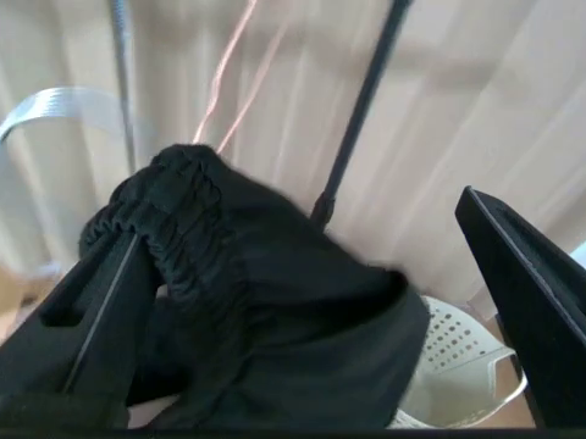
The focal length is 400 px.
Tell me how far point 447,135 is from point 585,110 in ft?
0.92

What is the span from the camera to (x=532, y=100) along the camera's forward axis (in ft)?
2.72

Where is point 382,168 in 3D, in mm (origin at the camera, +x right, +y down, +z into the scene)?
(236, -135, 1048)

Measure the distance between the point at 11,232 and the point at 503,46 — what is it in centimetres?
127.7

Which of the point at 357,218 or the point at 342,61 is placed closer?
the point at 342,61

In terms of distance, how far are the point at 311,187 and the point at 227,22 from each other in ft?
1.62

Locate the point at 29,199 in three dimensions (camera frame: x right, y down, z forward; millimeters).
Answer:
(-690, -53, 1019)

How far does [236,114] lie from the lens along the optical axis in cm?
88.3

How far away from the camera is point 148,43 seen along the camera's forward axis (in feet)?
2.41

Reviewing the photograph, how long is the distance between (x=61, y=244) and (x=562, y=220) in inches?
56.84

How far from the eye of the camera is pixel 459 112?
864mm

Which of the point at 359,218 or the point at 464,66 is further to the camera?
the point at 359,218

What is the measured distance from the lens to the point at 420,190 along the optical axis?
3.617 ft

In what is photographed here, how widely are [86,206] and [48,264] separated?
0.35 m

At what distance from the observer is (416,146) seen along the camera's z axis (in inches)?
38.35

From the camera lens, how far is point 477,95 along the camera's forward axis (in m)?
0.82

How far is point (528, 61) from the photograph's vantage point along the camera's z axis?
0.76m

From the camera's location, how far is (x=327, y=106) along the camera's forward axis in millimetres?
886

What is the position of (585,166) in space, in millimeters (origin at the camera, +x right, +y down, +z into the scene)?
(698, -127, 946)

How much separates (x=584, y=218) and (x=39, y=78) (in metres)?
1.34

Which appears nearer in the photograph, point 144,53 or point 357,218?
point 144,53
